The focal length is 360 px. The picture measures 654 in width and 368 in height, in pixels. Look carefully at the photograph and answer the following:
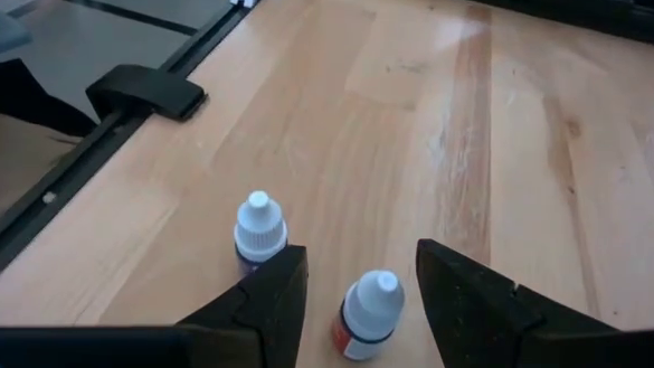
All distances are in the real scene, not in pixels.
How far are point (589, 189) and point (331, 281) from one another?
15.4 cm

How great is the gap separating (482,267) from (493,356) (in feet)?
0.073

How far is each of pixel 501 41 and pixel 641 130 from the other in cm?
11.6

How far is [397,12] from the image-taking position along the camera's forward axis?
0.302m

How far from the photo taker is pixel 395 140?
20.4 centimetres

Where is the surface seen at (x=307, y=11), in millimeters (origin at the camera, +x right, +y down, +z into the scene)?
(-15, -136, 288)

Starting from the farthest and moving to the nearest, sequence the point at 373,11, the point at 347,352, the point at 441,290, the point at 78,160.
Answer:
the point at 373,11 → the point at 78,160 → the point at 347,352 → the point at 441,290

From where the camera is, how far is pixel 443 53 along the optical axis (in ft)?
0.882

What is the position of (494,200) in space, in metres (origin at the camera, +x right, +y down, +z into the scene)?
(0.086, 0.009, 0.184)

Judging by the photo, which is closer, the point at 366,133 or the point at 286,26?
the point at 366,133

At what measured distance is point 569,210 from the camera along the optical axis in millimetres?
185

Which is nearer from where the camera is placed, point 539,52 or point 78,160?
point 78,160

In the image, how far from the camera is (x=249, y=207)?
11.1 centimetres

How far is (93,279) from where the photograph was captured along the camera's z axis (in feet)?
0.451

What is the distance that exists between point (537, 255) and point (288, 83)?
16.6 cm

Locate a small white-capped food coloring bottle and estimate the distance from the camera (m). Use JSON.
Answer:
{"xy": [367, 312], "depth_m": 0.103}

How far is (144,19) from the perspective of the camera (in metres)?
1.761

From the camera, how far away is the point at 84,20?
169.8 cm
